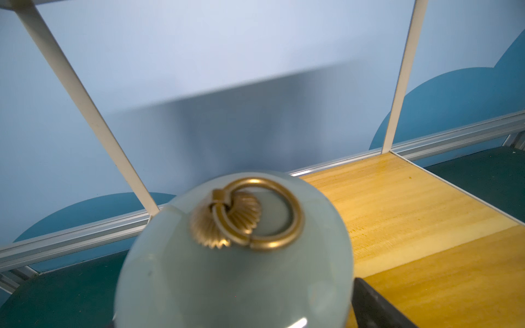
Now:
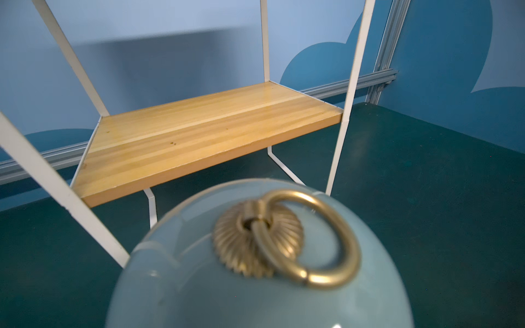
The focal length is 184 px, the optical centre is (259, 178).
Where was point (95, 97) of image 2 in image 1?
[142, 201]
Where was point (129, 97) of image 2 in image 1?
[189, 159]
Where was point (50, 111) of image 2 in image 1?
[109, 178]
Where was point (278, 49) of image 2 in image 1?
[386, 87]
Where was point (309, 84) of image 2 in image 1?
[422, 128]
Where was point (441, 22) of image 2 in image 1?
out of view
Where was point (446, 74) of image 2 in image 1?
out of view
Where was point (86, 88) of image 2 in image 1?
[132, 192]
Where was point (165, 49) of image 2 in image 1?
[237, 103]
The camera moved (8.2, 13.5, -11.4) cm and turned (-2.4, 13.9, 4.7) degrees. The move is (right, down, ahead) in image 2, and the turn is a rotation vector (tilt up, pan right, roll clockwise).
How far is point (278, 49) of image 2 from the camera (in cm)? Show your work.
Same point in image 1: (386, 87)
Lens distortion: small, but non-square pixels can throw off triangulation
Estimated depth ≈ 49.2 cm
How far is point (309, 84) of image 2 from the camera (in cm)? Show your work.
Same point in image 1: (422, 128)
Lens distortion: small, but non-square pixels can throw off triangulation
Estimated depth ≈ 59.2 cm
